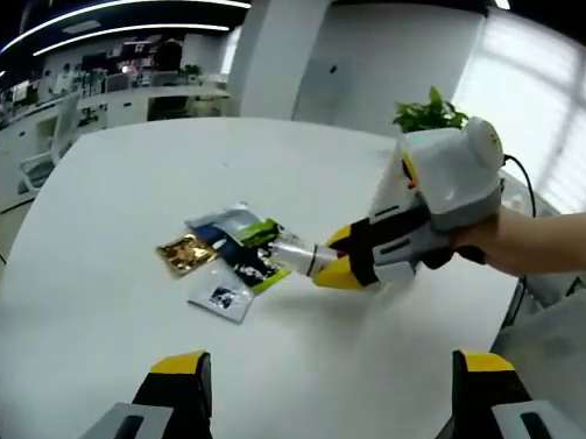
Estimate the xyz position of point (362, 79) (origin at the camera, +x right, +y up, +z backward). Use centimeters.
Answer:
(77.4, 171.9, -255.6)

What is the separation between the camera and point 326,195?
50.7 centimetres

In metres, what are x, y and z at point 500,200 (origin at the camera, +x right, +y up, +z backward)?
(0.153, 0.020, -0.136)

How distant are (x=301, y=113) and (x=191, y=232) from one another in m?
3.510

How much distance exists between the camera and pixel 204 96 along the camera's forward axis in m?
1.985

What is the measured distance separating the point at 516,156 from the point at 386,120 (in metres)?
1.454

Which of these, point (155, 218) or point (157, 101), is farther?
point (157, 101)

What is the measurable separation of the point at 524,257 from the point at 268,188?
16.84 inches

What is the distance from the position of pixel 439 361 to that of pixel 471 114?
240.8 centimetres

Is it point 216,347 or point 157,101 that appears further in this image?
point 157,101

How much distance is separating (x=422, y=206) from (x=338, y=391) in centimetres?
18.5

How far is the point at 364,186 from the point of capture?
1.972ft

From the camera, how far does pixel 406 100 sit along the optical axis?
2.221 meters

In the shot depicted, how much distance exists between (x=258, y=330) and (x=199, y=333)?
58 millimetres

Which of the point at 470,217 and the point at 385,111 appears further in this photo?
the point at 385,111

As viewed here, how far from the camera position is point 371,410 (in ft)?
0.526

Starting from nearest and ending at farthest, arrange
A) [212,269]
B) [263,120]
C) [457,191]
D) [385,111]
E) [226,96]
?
[457,191] < [212,269] < [263,120] < [226,96] < [385,111]

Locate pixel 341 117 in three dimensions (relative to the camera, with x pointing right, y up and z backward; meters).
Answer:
(0.585, 1.323, -2.922)

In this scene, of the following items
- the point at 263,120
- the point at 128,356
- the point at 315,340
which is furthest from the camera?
the point at 263,120

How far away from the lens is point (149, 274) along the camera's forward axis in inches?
9.74

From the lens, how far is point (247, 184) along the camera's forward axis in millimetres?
476

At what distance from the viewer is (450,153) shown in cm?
13.2

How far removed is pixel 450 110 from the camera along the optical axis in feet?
2.834
